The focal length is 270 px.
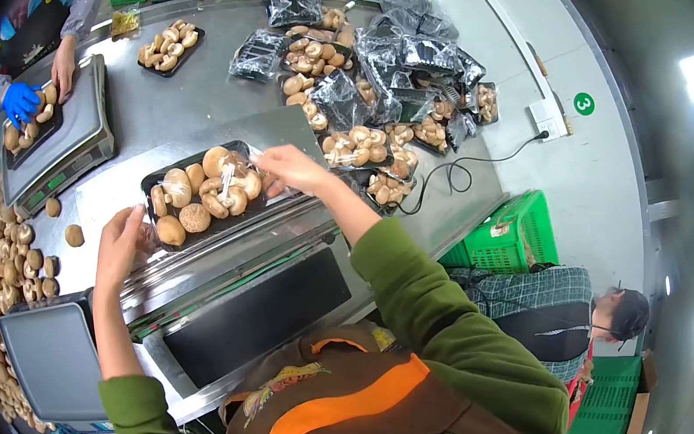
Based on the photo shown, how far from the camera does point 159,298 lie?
339 millimetres

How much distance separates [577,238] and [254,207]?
1345 mm

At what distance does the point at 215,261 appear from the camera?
0.402m

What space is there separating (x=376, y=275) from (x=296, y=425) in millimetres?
262

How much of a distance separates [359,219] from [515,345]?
28.6 cm

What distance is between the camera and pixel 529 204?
2.885 ft

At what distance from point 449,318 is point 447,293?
0.033 m

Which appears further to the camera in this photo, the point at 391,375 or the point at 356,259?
the point at 356,259

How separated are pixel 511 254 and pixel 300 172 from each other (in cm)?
84.3

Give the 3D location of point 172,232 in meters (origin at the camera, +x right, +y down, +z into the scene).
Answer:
(-0.257, 0.021, 0.336)

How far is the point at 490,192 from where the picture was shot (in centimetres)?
114.0

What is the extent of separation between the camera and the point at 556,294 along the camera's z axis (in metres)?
0.562

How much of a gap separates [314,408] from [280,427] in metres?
0.035

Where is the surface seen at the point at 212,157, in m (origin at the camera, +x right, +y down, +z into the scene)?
(-0.211, -0.093, 0.377)

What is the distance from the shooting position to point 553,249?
1.039 metres

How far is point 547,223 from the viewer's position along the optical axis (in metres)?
1.036

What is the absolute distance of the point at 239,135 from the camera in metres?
0.450

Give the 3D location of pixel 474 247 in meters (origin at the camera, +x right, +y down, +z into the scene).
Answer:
(0.520, 0.122, 1.009)

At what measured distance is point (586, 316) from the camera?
0.487 meters
